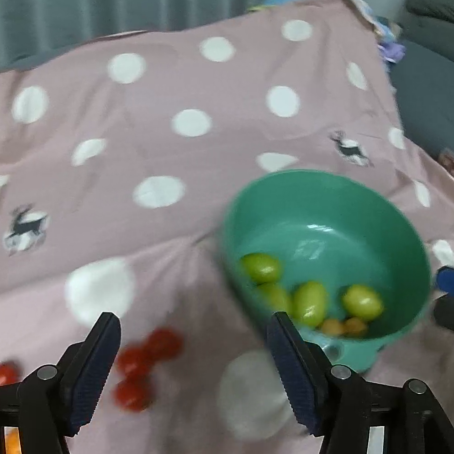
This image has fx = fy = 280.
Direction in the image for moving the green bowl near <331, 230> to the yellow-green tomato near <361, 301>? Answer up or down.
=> down
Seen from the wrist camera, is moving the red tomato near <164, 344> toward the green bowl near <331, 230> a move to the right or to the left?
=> right
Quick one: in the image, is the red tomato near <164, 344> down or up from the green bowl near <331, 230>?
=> down
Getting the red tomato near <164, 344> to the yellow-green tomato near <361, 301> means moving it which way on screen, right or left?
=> right
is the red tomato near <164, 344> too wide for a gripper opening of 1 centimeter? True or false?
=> true
